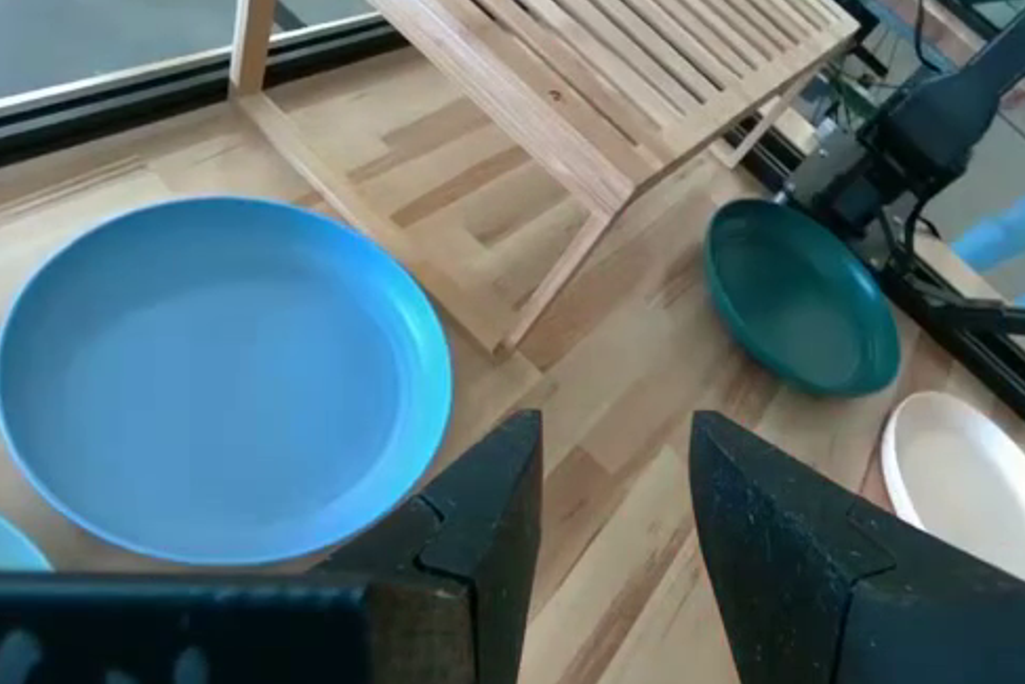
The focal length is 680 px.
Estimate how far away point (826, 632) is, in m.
0.07
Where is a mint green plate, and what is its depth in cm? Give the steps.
Pixel: (800, 299)
Opposite edges: (715, 217), (883, 385)
Apparent size = sqrt((883 - 715)^2 + (385 - 217)^2) = 238 px
True size: about 19.5 cm
Depth = focal length * true size / apparent size = 680 * 19.5 / 238 = 55.7 cm
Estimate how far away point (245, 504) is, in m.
0.32
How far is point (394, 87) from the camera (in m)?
0.53
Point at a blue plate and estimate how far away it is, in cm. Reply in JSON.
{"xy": [226, 363], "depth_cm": 35.0}
